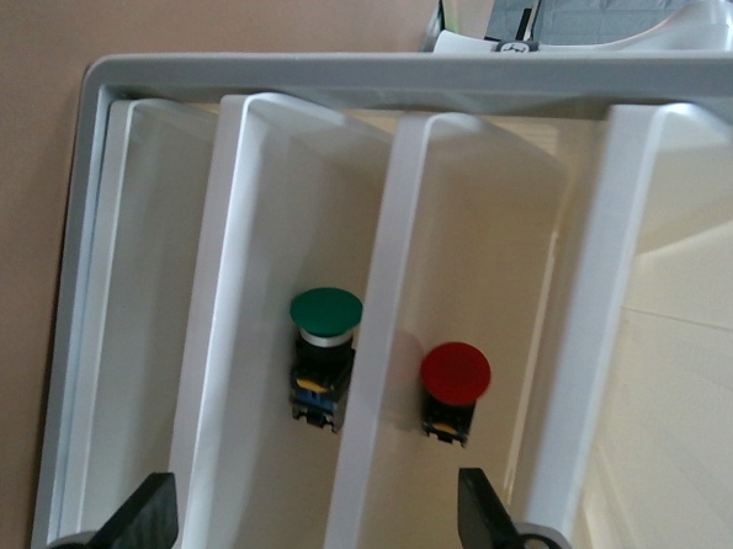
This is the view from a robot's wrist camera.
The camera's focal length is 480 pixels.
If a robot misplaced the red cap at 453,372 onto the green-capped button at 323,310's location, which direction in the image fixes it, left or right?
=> Right
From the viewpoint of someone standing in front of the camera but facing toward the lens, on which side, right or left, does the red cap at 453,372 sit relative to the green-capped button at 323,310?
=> Left
